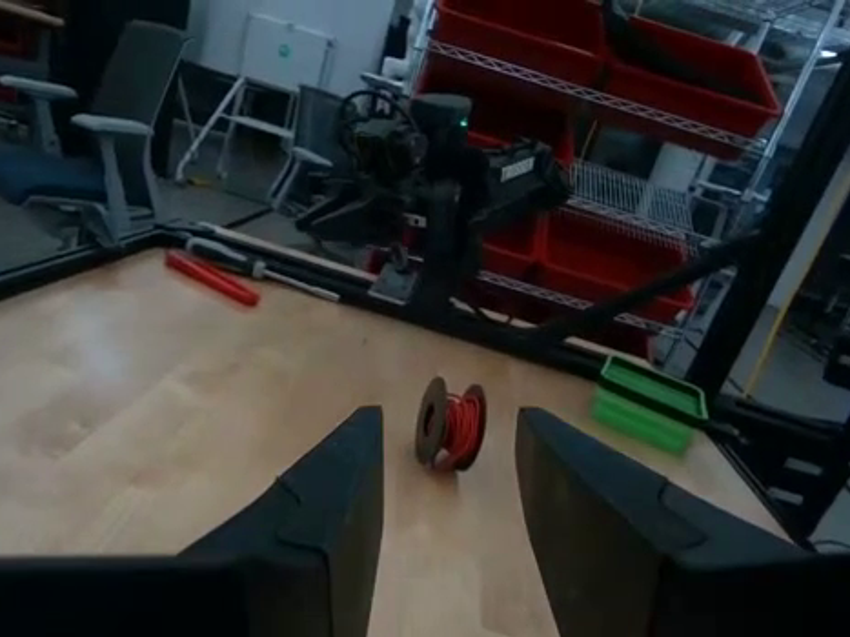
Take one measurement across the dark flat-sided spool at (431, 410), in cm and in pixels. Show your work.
Real size ≈ 6.8 cm
Opposite edges: (426, 464), (435, 377)
Size in the image = √((435 - 426)² + (464 - 377)²) = 87 px
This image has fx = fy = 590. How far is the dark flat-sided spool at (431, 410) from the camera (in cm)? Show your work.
Depth = focal length × real size / size in the image = 590 × 6.8 / 87 = 46.1 cm
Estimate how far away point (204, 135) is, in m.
5.25
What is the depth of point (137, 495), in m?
0.34
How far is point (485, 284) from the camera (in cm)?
214.2
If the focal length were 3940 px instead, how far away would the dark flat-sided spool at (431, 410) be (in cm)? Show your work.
Depth = focal length × real size / size in the image = 3940 × 6.8 / 87 = 308.0 cm
